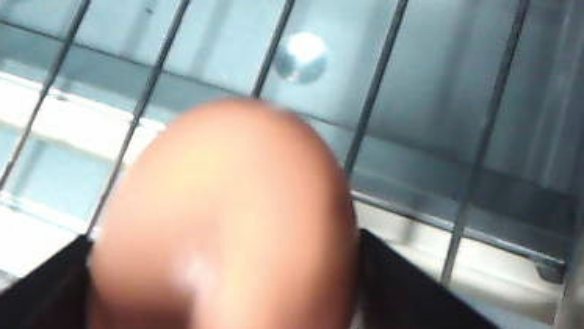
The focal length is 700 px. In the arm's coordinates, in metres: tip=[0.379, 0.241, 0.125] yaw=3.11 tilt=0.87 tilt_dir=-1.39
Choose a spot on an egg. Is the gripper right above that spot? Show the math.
Egg: at (219, 306)
Spot straight below the gripper: (226, 255)
Offset right in the picture: about 0.006 m
Offset up in the picture: about -0.014 m
Picture right, in the arm's axes = (cos(yaw), sin(yaw)) = (cos(3.11), sin(3.11)) = (-1.000, 0.032)
Picture up, in the arm's axes = (-sin(yaw), cos(yaw)) = (-0.032, -1.000)
Move = offset right * picture right + offset up * picture up = 0.006 * (-1.000, 0.032) + (-0.014) * (-0.032, -1.000) = (-0.006, 0.014) m
New position = tip + move = (0.379, 0.241) + (-0.006, 0.014) = (0.373, 0.255) m
Length of the move = sqrt((-0.006)^2 + 0.014^2) = 0.015 m
Lined up (within 0.02 m)? 0.015 < 0.02, so yes
